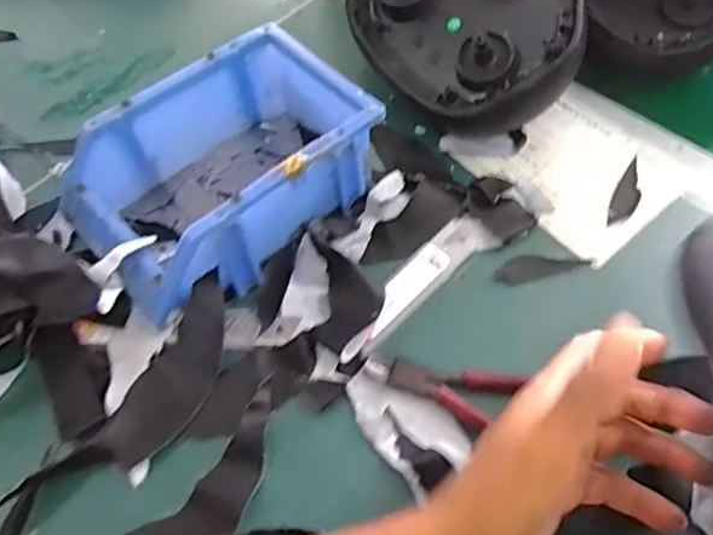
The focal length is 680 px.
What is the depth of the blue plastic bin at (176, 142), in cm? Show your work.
Edges: (134, 303), (378, 99)
Actual size: about 20.1 cm
Apparent size = sqrt((378 - 134)^2 + (303 - 99)^2) = 318 px
Distance from the camera = focal length * actual size / apparent size = 680 * 20.1 / 318 = 43.0 cm
